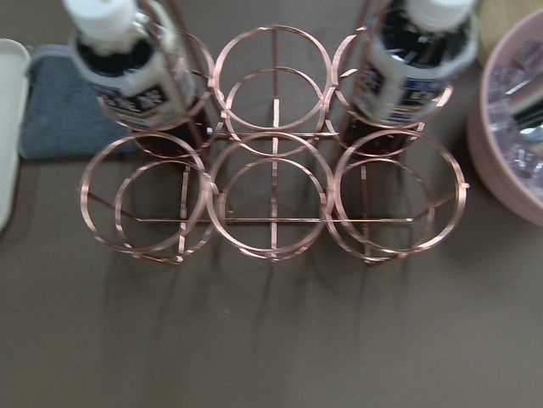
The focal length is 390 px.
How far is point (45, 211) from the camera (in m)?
0.391
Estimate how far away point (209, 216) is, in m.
0.386
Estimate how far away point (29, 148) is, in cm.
40.2
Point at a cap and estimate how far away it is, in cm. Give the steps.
Location: (103, 19)
Opposite edges: (72, 19), (133, 19)
Size in pixels = 133 - 72 = 61 px
Real size ~ 3.3 cm
Depth = focal length * real size / size in pixels = 390 * 3.3 / 61 = 21.1 cm
